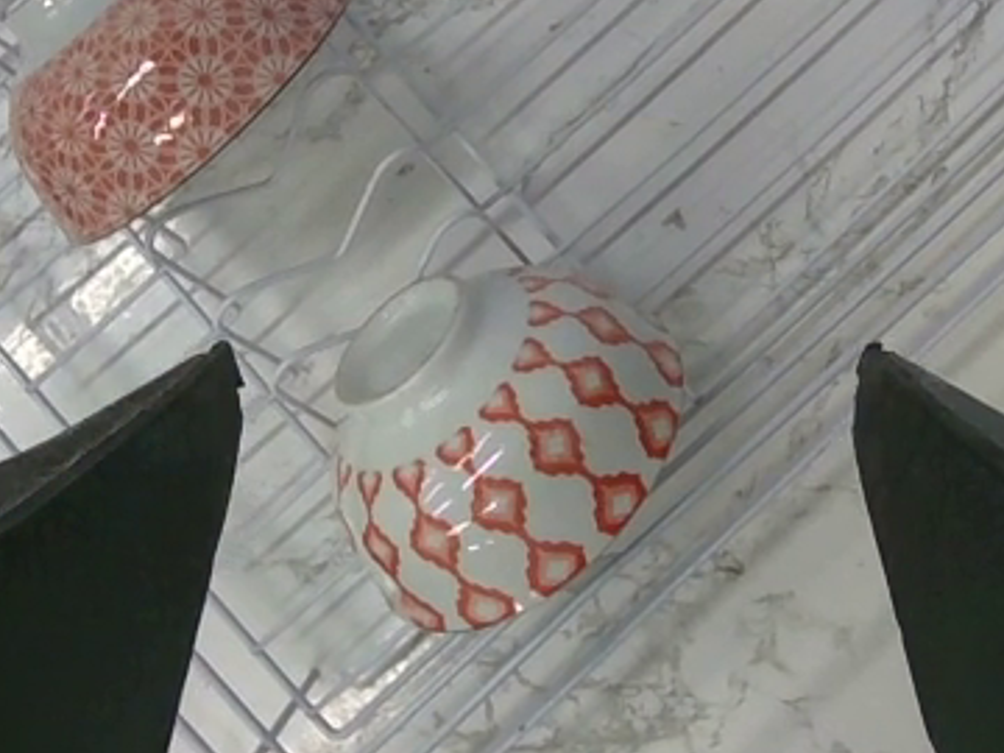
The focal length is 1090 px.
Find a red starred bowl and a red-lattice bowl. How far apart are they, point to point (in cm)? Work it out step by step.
Red starred bowl: at (171, 76), depth ≈ 28.2 cm
Red-lattice bowl: at (508, 450), depth ≈ 27.9 cm
Offset in the image plane ≈ 13.0 cm
Depth offset = 28.2 − 27.9 = 0.3 cm
Total distance = √(offset in the image plane² + depth offset²) = √(13.0² + 0.3²) = 13.0 cm
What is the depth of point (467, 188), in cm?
40.7
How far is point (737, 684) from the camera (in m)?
0.398
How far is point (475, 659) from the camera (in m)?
0.397
